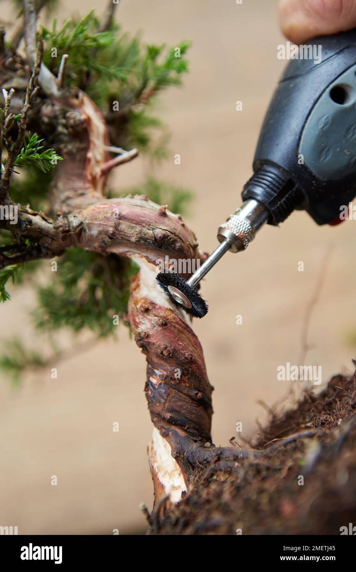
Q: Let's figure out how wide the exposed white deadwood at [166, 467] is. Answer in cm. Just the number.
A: 0.7
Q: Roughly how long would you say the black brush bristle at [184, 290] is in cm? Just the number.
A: 1.9
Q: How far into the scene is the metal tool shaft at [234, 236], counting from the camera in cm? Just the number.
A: 22.3
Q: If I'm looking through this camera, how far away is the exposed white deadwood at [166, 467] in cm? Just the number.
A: 21.7
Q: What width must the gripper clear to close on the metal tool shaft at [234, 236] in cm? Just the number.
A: 1.0
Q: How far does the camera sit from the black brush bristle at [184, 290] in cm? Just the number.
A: 21.4
